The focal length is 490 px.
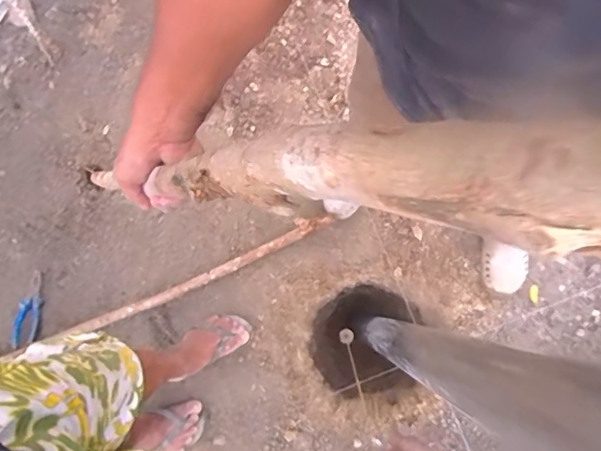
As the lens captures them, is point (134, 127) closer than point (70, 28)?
Yes

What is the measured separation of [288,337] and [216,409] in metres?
0.246

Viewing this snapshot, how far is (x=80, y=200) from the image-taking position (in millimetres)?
1411

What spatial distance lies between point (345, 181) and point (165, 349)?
3.882 feet

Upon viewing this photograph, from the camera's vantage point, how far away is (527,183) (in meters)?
0.116

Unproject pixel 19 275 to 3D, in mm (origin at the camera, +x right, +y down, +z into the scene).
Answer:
(-753, 135, 1361)

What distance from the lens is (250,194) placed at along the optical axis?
0.957 feet

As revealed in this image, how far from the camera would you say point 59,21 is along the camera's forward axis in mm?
1583

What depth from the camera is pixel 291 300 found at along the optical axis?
50.49 inches

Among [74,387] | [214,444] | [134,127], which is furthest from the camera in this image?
[214,444]

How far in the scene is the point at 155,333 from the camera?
1.291m

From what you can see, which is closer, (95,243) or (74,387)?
(74,387)

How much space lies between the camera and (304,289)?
1293 mm

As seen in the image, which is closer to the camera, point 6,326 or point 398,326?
point 398,326

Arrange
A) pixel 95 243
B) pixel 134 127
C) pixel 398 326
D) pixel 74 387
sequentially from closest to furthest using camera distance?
pixel 134 127, pixel 74 387, pixel 398 326, pixel 95 243

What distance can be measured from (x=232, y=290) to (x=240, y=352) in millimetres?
159

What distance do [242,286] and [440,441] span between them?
0.606 m

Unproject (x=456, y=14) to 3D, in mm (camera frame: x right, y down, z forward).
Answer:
(107, -144, 330)

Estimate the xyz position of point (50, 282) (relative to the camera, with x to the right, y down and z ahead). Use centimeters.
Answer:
(-66.6, 15.3, 134.5)

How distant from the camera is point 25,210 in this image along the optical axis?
140.7cm

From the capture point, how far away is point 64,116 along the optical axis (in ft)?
4.851

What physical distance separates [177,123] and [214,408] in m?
0.914

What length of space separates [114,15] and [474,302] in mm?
1368
